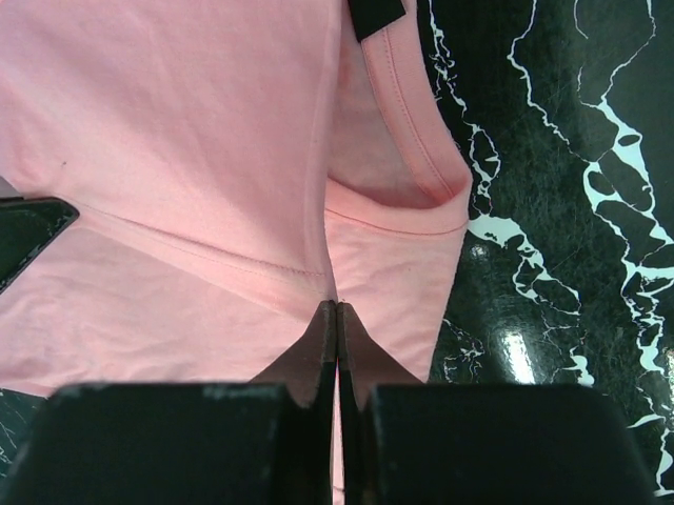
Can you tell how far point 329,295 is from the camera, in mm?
227 mm
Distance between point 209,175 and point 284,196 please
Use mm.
39 mm
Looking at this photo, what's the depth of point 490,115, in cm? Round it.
17 cm
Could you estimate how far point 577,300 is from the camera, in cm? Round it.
21 cm
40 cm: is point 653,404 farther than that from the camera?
nope
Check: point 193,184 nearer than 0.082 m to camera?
nope
